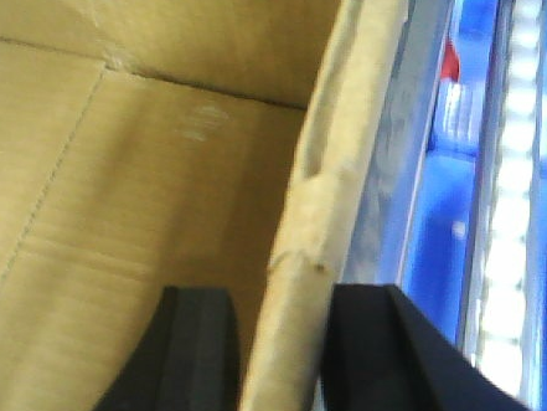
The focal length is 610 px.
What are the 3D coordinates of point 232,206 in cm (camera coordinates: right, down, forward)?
(-2.1, 0.1, 31.3)

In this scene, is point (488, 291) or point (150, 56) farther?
point (488, 291)

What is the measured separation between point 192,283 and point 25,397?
8.8cm

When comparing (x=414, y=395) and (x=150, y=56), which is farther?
(x=150, y=56)

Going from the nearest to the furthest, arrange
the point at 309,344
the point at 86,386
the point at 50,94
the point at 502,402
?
1. the point at 502,402
2. the point at 309,344
3. the point at 86,386
4. the point at 50,94

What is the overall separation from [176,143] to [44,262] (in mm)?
89

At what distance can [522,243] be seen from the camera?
0.425 meters

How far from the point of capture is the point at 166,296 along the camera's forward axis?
0.359ft

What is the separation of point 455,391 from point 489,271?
362mm

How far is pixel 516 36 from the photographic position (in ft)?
1.710

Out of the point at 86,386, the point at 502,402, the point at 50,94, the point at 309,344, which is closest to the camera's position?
the point at 502,402

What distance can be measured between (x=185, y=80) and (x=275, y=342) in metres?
0.260

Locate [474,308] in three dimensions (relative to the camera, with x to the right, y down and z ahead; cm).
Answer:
(13.2, 6.7, 41.1)

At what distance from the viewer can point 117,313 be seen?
295 mm

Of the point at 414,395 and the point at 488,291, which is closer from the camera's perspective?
the point at 414,395

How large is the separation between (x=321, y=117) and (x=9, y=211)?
0.249 meters

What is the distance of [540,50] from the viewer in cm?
51.2

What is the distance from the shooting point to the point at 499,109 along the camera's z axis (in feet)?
1.587

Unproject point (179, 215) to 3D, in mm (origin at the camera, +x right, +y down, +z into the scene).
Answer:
(-48, 5, 312)

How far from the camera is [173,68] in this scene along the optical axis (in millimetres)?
332

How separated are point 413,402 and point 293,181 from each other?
1.76 inches

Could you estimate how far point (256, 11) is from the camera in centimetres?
27.2

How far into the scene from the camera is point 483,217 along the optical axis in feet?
1.434
